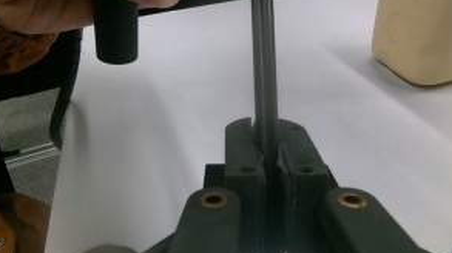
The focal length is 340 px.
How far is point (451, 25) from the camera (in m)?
0.25
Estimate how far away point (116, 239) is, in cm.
20.0
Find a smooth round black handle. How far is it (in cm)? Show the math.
Position in the image: (116, 10)
Edge pixels: (94, 24), (136, 24)
Size in pixels = 136 − 94 = 42 px
Actual size ≈ 2.5 cm
Distance from the camera = focal length × actual size / size in pixels = 340 × 2.5 / 42 = 20.2 cm
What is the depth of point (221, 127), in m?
0.27
